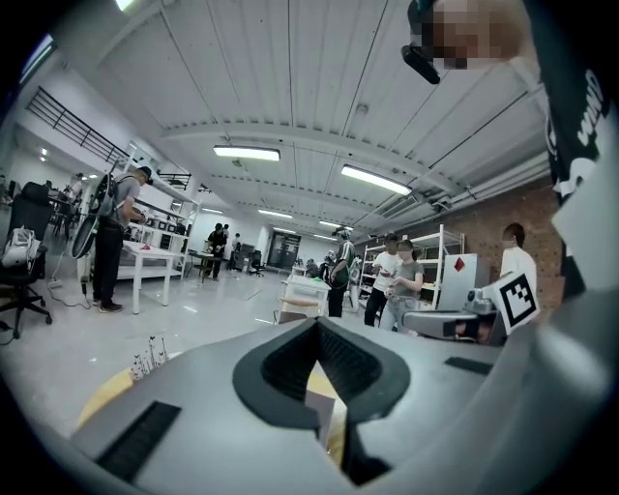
(1) distance from camera to pixel x=291, y=169 (centimetres)?
Solution: 298
(2) Could you figure out which of pixel x=252, y=298 and pixel x=349, y=154 is farther away?
Solution: pixel x=252, y=298
(3) How far does pixel x=237, y=202 lie from the point of view of this shot (centimetres)?
Solution: 460
(4) How far from the camera would you say pixel x=286, y=312 is (centimetres)?
Solution: 168
